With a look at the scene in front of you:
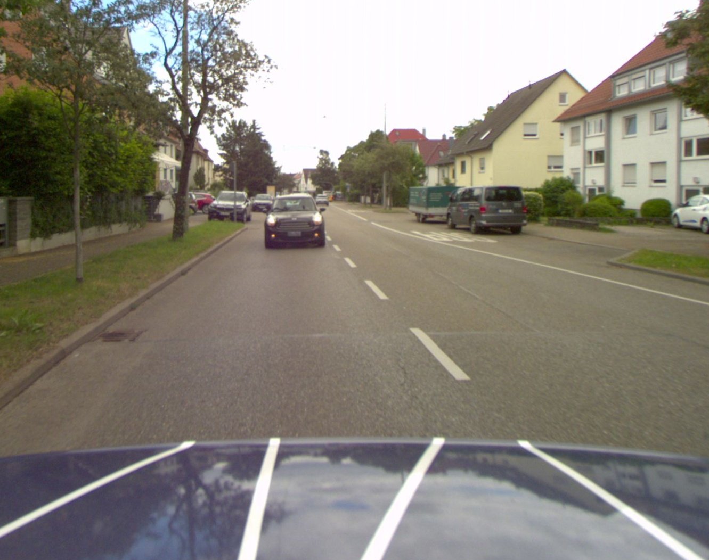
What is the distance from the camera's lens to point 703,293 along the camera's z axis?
31.4 feet

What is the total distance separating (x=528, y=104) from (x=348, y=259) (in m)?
35.7

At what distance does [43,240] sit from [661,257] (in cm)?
1510

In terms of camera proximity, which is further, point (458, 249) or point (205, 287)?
point (458, 249)

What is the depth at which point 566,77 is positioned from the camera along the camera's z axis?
4128 cm

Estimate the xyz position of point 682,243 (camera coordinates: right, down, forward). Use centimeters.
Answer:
(996, -133, 1704)

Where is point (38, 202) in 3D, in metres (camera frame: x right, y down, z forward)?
(-7.61, -1.77, 10.43)

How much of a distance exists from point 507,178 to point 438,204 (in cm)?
1827

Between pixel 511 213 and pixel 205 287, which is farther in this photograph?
pixel 511 213

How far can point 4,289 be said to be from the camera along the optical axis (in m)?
7.04

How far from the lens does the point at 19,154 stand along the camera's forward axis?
31.4ft

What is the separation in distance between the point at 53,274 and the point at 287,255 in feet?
20.8

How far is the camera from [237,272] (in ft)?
34.1

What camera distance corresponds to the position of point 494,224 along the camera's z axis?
1977 centimetres

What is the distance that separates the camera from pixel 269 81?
46.1ft

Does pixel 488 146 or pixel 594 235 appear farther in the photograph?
pixel 488 146

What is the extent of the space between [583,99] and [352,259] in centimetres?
2984

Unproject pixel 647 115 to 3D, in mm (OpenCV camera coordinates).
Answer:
(15417, -9014, 27923)

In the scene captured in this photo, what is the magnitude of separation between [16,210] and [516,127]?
39.8 meters

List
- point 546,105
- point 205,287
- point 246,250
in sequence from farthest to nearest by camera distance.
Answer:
point 546,105
point 246,250
point 205,287

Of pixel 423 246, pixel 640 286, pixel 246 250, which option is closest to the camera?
pixel 640 286

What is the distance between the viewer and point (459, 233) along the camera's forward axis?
21412mm

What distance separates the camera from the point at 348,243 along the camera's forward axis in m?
16.1
